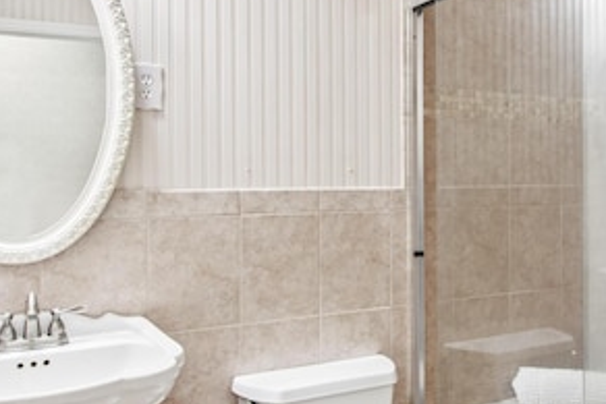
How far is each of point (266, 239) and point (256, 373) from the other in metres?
0.37

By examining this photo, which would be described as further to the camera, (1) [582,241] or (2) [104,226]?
(2) [104,226]

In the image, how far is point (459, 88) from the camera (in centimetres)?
195

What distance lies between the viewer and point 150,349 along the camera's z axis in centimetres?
163

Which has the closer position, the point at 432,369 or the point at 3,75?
the point at 3,75

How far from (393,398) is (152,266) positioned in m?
0.85

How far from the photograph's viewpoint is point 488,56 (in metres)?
1.81

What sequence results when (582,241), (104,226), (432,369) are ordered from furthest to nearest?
(432,369) → (104,226) → (582,241)

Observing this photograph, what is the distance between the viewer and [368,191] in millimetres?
2071

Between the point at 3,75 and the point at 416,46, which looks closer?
the point at 3,75

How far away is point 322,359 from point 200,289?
426 millimetres

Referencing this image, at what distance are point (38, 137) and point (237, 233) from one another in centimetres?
55

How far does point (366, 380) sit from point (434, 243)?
0.47 m

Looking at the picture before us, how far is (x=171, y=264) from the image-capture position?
185 cm

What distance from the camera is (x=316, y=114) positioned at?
200cm

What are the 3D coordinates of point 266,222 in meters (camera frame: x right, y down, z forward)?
(-0.09, 0.05, 1.95)

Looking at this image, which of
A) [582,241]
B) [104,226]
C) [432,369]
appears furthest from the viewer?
[432,369]

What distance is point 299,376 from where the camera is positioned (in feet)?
6.27

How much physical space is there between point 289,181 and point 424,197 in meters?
0.44

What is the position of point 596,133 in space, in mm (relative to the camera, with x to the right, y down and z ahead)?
(663, -153, 1449)

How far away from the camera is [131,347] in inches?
65.5

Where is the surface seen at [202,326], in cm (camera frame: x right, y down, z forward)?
(-26, 33, 189)

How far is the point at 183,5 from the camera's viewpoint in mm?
1835
